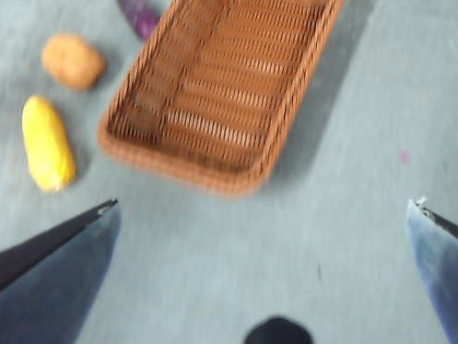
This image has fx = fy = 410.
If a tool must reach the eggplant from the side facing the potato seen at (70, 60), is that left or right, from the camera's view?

Left

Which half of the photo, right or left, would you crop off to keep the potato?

Right

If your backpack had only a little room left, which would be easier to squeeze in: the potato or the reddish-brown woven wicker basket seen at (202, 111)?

The potato

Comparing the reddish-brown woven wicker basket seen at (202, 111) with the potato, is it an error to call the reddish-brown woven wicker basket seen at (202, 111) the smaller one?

Yes

